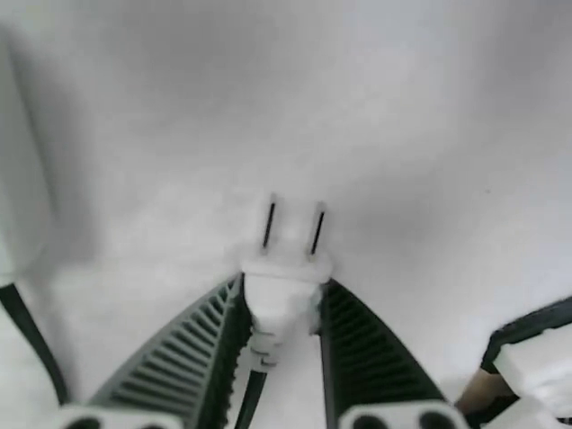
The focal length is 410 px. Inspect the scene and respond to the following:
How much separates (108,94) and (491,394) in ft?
0.577

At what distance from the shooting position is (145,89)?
0.315 ft

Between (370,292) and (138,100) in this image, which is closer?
(138,100)

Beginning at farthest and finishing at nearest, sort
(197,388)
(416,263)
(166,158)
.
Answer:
(416,263)
(166,158)
(197,388)

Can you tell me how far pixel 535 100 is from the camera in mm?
109

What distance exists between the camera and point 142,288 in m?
0.121

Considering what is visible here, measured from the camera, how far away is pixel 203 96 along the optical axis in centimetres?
9.8

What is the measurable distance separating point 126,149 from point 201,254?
3.6 centimetres

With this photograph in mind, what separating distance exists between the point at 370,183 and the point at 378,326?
3.9cm

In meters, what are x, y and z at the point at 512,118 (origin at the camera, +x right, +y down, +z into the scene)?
(0.062, -0.026, 0.111)

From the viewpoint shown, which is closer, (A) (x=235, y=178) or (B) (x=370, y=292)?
(A) (x=235, y=178)

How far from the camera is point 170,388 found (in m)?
0.083

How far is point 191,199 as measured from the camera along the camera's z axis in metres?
0.110

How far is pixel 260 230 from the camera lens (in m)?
0.117

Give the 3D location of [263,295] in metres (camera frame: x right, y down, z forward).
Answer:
(-0.006, 0.022, 0.111)

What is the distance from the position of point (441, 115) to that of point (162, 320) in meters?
0.102

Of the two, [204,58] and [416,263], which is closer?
[204,58]

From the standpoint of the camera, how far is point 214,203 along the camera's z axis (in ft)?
0.366

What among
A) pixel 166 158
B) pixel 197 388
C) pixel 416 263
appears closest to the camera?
pixel 197 388

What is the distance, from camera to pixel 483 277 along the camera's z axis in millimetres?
136

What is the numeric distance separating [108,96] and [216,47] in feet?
0.092

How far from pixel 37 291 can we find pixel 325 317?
0.083 m

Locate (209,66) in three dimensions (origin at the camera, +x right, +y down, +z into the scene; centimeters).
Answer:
(-1.8, -3.5, 9.5)
